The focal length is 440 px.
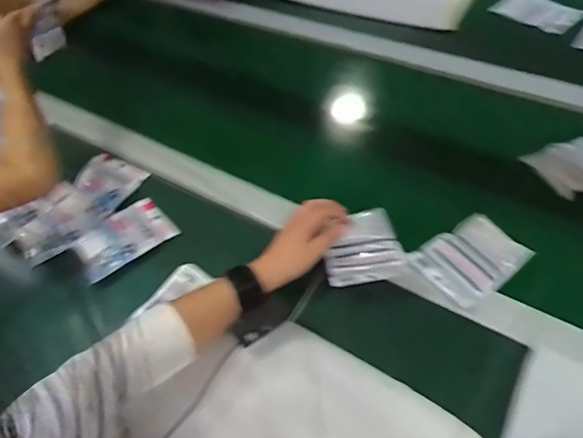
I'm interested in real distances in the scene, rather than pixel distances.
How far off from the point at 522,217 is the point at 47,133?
0.853 metres

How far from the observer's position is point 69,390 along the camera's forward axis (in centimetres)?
43.4

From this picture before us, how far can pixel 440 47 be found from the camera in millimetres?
932

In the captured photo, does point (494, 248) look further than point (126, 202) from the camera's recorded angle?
No

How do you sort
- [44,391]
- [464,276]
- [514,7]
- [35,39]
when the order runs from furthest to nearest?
[514,7] > [35,39] > [464,276] > [44,391]

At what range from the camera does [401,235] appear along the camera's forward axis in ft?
2.818

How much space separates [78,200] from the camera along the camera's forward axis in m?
0.683

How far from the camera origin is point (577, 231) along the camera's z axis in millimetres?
725

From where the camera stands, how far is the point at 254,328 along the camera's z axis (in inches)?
19.74

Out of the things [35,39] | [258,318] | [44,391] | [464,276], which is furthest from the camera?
[35,39]

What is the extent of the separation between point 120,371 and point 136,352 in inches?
0.93

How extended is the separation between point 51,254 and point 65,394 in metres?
0.268

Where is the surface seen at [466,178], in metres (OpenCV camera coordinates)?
(0.322, -0.075, 0.806)

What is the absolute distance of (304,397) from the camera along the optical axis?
49.8cm

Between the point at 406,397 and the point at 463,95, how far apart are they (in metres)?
0.538

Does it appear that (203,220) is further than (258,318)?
Yes

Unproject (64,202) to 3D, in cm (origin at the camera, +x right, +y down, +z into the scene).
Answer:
(-35.5, -2.7, 68.3)

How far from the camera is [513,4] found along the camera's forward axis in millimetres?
902

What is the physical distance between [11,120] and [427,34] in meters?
0.824

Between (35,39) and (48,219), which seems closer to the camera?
(48,219)

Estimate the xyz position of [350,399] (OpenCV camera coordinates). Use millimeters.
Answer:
(67, 203, 492)

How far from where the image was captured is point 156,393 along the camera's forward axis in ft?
1.530

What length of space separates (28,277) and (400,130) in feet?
2.261
